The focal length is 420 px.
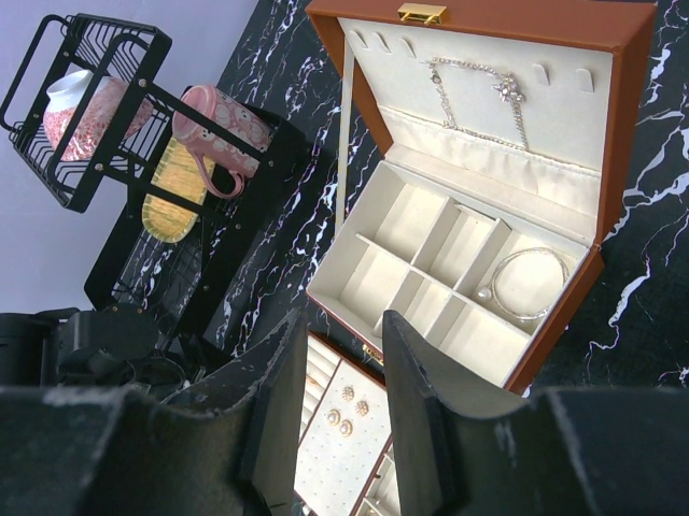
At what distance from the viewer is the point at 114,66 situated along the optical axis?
0.408 meters

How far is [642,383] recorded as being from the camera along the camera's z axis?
32.5cm

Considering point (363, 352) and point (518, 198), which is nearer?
point (518, 198)

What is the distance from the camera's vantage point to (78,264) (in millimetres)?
806

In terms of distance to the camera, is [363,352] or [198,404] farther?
[363,352]

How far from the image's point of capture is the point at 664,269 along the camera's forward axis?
1.098 ft

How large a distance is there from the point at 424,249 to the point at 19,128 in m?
0.571

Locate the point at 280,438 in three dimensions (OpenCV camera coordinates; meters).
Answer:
(-0.014, 0.037, 0.089)

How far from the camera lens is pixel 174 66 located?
76.7cm

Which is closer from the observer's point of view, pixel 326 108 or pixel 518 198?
pixel 518 198

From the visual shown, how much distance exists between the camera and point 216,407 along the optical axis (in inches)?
2.60

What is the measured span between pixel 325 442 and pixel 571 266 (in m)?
0.299

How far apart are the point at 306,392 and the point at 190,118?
0.335 m

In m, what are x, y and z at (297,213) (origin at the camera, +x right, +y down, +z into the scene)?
(-0.071, -0.069, 0.588)

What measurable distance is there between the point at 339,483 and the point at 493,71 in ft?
1.291

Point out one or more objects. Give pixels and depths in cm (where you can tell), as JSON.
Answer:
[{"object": "fine necklace", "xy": [502, 88]}, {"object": "brown box", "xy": [538, 19], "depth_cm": 20.7}, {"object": "pale bangle", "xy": [528, 284]}]

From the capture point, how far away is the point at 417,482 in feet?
0.247

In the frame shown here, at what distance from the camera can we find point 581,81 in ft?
0.741
